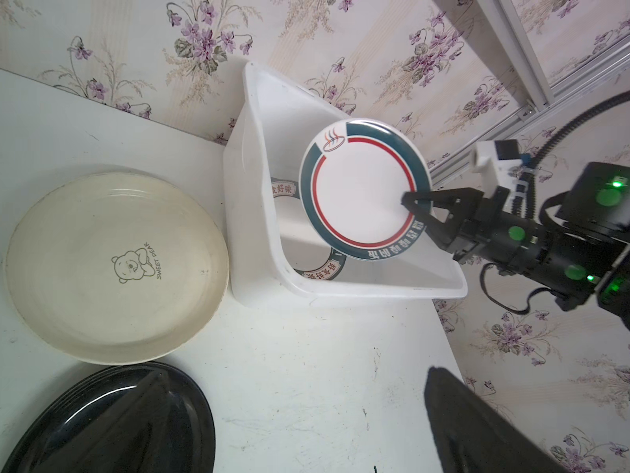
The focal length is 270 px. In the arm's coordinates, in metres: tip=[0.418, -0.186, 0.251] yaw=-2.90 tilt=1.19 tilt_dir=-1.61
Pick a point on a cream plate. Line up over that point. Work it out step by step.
Cream plate: at (117, 260)
Spot straight below the gripper: (154, 423)
Offset right in the picture ≈ -0.080 m
Offset up in the picture ≈ 0.137 m
Picture right, in the arm's axes = (cos(yaw), sin(yaw)) = (cos(-2.90), sin(-2.90)) = (-0.971, -0.239)
Picture up, in the arm's axes = (-sin(yaw), cos(yaw)) = (0.239, -0.971)
Move = offset right × picture right + offset up × picture up = -0.080 × (-0.971, -0.239) + 0.137 × (0.239, -0.971) = (0.110, -0.114) m
Goal = tip + move = (0.418, -0.186) + (0.110, -0.114) = (0.528, -0.300) m
Length of the move = √(0.110² + (-0.114)²) = 0.158 m
Lined up already (within 0.02 m)? 0.158 ≥ 0.02, so no
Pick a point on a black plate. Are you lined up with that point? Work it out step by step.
Black plate: at (151, 432)
Spot straight below the gripper: (154, 423)
Offset right in the picture ≈ -0.040 m
Offset up in the picture ≈ -0.012 m
Picture right, in the arm's axes = (cos(yaw), sin(yaw)) = (cos(-2.90), sin(-2.90)) = (-0.971, -0.239)
Picture up, in the arm's axes = (-sin(yaw), cos(yaw)) = (0.239, -0.971)
Move = offset right × picture right + offset up × picture up = -0.040 × (-0.971, -0.239) + (-0.012) × (0.239, -0.971) = (0.036, 0.021) m
Goal = tip + move = (0.418, -0.186) + (0.036, 0.021) = (0.454, -0.165) m
Length of the move = √(0.036² + 0.021²) = 0.042 m
Lined up (within 0.02 m)? 0.042 ≥ 0.02, so no
